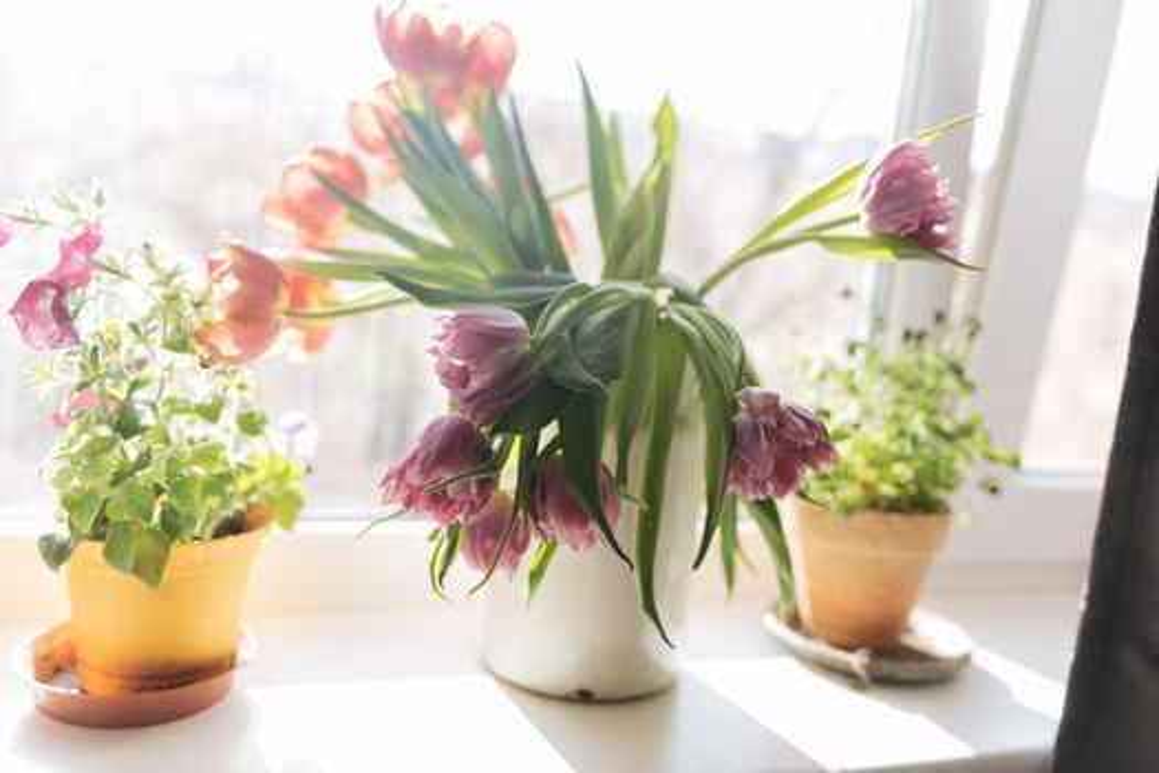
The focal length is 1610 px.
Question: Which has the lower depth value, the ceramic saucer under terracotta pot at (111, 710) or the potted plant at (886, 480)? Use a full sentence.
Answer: In the depth comparison of the ceramic saucer under terracotta pot at (111, 710) and the potted plant at (886, 480), the closer one is the ceramic saucer under terracotta pot.

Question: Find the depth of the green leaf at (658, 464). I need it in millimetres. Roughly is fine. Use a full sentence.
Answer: The camera depth at the green leaf at (658, 464) is 1002 millimetres.

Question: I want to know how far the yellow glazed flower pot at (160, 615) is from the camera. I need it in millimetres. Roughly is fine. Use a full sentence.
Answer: The image puts the yellow glazed flower pot at (160, 615) at a depth of 991 millimetres.

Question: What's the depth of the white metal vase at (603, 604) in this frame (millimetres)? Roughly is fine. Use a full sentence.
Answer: The camera depth at the white metal vase at (603, 604) is 1045 millimetres.

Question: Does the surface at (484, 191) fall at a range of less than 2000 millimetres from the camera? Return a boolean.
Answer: true

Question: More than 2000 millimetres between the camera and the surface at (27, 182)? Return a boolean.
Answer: false

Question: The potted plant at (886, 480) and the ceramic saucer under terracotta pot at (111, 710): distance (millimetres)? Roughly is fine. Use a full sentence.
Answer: The segment joining the potted plant at (886, 480) and the ceramic saucer under terracotta pot at (111, 710) has a length of 561 millimetres.

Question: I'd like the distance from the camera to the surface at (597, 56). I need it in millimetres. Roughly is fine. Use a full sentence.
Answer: Relative to the camera, the surface at (597, 56) sits at a depth of 1229 millimetres.

